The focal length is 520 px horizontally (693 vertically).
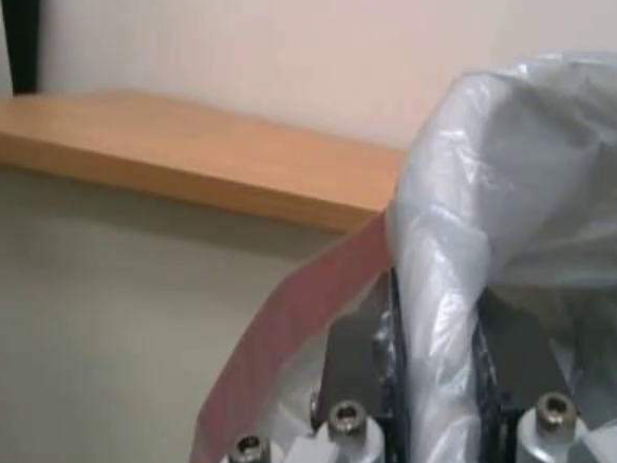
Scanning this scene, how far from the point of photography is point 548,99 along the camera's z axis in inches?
5.74

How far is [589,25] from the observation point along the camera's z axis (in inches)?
23.01

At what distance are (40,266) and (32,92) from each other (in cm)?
34.3

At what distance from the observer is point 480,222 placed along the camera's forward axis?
141mm

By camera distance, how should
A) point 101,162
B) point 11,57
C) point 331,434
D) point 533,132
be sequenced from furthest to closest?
point 11,57, point 101,162, point 533,132, point 331,434

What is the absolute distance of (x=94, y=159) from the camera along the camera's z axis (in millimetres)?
298

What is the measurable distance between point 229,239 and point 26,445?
0.160 metres

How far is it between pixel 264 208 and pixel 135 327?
9.7 centimetres

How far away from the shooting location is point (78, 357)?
0.331 m

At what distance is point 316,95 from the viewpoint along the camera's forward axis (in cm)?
61.3

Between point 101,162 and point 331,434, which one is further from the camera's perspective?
point 101,162

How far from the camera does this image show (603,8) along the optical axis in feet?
1.900

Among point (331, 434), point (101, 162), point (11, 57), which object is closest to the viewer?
point (331, 434)

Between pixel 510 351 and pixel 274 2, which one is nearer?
pixel 510 351

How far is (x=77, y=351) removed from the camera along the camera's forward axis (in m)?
0.330

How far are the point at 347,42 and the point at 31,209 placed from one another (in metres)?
0.381

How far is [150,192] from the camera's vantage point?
30.4 centimetres

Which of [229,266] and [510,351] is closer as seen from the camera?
[510,351]

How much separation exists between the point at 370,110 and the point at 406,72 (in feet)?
0.177

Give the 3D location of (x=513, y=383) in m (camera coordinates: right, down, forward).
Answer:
(0.042, 0.023, 0.100)

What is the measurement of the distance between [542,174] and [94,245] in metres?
0.257

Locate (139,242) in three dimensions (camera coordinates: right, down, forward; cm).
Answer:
(-9.7, 0.6, 31.9)

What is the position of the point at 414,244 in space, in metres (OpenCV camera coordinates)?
(0.028, 0.003, 0.131)
